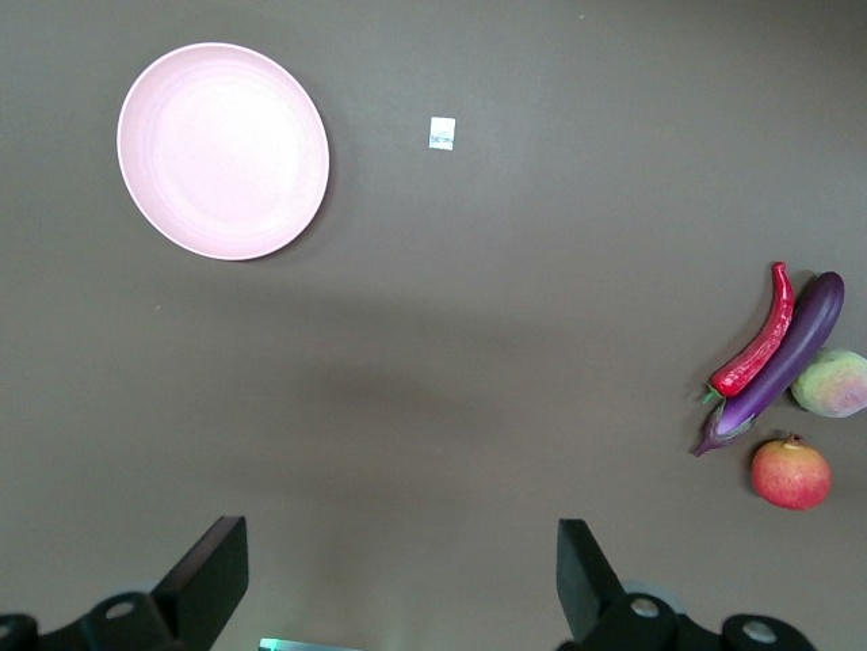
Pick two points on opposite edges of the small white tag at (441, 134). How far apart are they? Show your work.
Physical size ≈ 3.3 cm
Opposite edges: (440, 150), (443, 116)
Apparent size = √((443 − 440)² + (150 − 116)²) = 34 px
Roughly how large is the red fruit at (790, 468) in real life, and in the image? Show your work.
Physical size ≈ 8.2 cm
Opposite edges: (790, 436), (790, 509)
Apparent size = 509 − 436 = 73 px
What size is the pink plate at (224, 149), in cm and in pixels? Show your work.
Physical size ≈ 20.1 cm
Opposite edges: (151, 223), (295, 79)
Apparent size = √((295 − 151)² + (223 − 79)²) = 204 px
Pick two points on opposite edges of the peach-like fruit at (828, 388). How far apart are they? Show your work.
Physical size ≈ 7.3 cm
Opposite edges: (828, 350), (828, 417)
Apparent size = 417 − 350 = 67 px
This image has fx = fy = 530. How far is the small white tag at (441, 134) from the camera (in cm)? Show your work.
Depth = focal length × physical size / apparent size = 530 × 3.3 / 34 = 51.4 cm
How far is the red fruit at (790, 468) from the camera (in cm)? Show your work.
Depth = focal length × physical size / apparent size = 530 × 8.2 / 73 = 59.5 cm
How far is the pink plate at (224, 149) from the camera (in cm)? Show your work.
Depth = focal length × physical size / apparent size = 530 × 20.1 / 204 = 52.2 cm
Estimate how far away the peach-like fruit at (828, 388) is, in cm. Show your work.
Depth = focal length × physical size / apparent size = 530 × 7.3 / 67 = 57.7 cm
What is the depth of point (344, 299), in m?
0.57
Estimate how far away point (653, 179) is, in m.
0.55
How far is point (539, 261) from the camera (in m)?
0.57
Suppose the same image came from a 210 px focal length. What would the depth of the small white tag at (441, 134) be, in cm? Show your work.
Depth = focal length × physical size / apparent size = 210 × 3.3 / 34 = 20.4 cm
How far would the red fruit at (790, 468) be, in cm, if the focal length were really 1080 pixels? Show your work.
Depth = focal length × physical size / apparent size = 1080 × 8.2 / 73 = 121.3 cm
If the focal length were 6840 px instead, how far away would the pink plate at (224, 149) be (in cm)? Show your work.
Depth = focal length × physical size / apparent size = 6840 × 20.1 / 204 = 673.9 cm
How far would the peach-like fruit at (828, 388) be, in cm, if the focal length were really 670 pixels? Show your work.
Depth = focal length × physical size / apparent size = 670 × 7.3 / 67 = 73.0 cm
